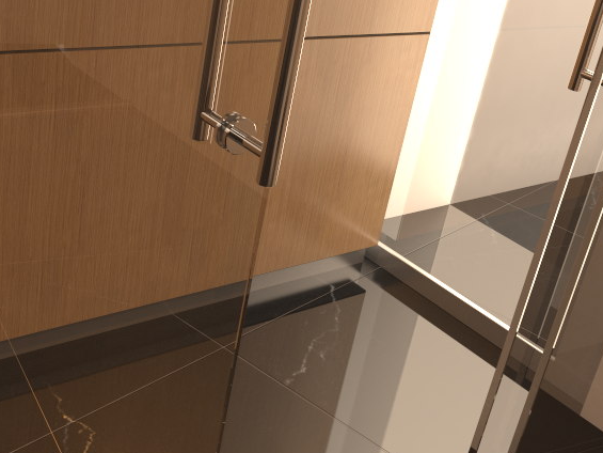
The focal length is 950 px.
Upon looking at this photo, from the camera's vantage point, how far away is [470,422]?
113 inches

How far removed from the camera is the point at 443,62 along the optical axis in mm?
3270

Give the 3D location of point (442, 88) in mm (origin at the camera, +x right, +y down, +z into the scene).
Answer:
(491, -482, 3292)

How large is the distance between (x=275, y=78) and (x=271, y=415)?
5.88ft

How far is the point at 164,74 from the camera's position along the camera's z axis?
3.41ft

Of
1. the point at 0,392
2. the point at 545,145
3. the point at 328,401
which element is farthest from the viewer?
the point at 545,145

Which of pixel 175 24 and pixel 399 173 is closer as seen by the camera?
pixel 175 24

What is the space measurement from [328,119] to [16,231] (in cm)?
214

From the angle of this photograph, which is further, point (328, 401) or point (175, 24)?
point (328, 401)

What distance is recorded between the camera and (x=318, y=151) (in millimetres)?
3121

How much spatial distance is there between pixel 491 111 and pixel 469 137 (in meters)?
0.13

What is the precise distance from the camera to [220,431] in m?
1.40

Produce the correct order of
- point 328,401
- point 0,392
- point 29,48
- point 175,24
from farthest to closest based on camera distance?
point 328,401 > point 0,392 > point 175,24 > point 29,48

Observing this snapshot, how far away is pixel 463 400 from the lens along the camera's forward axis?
9.70ft

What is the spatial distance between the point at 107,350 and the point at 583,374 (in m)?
1.32

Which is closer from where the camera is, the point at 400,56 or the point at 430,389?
the point at 430,389

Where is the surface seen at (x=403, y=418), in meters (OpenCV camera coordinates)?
(0.30, 0.57, 2.82)

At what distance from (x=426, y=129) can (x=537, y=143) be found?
1.54 feet

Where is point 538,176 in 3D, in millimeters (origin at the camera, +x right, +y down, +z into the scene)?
(765, -160, 3054)

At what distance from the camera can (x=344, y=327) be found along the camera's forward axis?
126 inches

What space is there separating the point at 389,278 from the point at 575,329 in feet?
5.25

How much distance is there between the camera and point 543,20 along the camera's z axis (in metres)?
2.94

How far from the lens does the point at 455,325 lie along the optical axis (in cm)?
336
